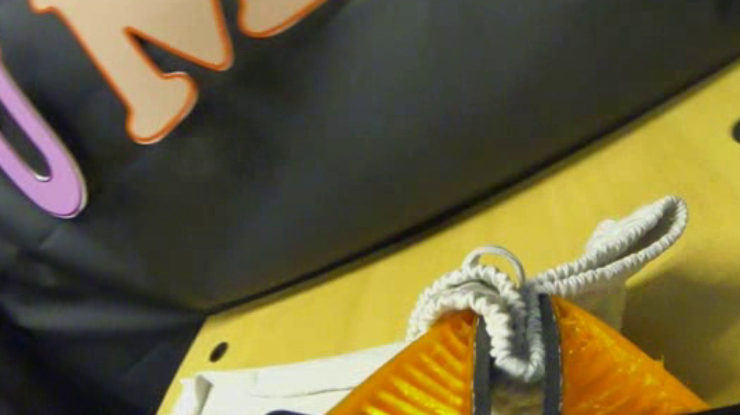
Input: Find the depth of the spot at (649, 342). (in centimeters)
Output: 25.3 cm
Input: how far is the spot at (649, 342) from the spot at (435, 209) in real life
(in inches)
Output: 12.3 in
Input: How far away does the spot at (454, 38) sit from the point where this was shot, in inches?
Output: 15.3 in
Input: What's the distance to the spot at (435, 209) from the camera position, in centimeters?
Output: 52.4 cm
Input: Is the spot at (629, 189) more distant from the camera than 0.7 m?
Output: no
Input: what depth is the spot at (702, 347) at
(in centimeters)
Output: 22.0 cm
